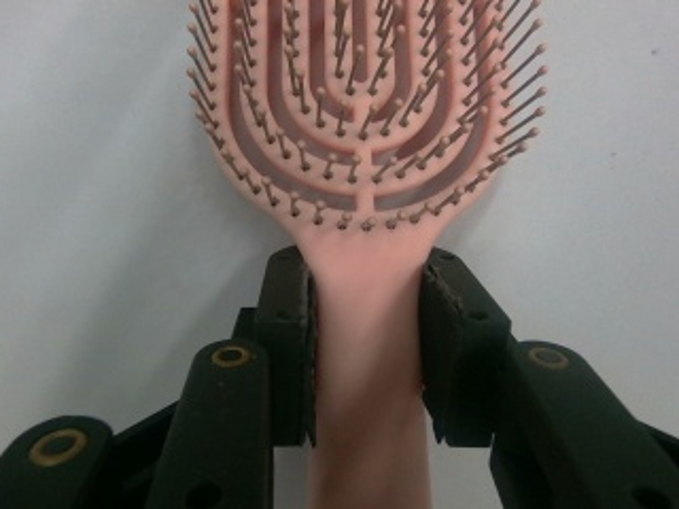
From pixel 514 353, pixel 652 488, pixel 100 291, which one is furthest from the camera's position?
pixel 100 291

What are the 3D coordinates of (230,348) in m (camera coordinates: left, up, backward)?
(0.017, -0.015, -0.071)

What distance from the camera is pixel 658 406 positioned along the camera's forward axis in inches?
4.53

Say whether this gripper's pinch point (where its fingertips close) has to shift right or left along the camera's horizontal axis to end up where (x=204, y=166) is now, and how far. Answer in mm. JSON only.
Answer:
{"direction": "left", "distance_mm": 38}

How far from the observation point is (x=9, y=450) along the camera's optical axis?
0.054 metres

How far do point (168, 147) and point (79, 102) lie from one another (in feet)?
0.083

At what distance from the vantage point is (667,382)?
116 mm

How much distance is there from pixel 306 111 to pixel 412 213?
27mm

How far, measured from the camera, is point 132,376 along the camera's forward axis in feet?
0.361

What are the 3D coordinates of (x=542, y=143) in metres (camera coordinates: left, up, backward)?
(-0.050, 0.028, -0.117)

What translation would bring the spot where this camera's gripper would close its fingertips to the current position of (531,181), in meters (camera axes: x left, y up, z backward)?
(-0.043, 0.026, -0.002)

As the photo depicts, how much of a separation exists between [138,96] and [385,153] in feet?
0.223

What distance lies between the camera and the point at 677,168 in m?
0.118

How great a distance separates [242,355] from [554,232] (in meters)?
0.085

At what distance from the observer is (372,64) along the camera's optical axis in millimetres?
85

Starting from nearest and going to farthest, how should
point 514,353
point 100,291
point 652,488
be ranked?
point 652,488, point 514,353, point 100,291

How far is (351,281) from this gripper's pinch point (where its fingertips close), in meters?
0.032

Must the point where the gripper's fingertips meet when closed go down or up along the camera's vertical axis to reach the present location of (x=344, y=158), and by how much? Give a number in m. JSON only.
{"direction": "up", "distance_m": 0.025}

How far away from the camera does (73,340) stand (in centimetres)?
11.0

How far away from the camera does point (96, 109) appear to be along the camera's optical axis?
112 millimetres

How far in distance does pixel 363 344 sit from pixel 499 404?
2.4cm

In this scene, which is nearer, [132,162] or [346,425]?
[346,425]

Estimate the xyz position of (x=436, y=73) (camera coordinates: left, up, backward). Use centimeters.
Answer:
(-1.8, 3.4, -8.6)

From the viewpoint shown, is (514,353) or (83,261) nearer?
(514,353)

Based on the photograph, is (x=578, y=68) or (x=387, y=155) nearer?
(x=387, y=155)

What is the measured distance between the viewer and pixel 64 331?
0.110 meters

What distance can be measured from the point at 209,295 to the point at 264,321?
0.045 m
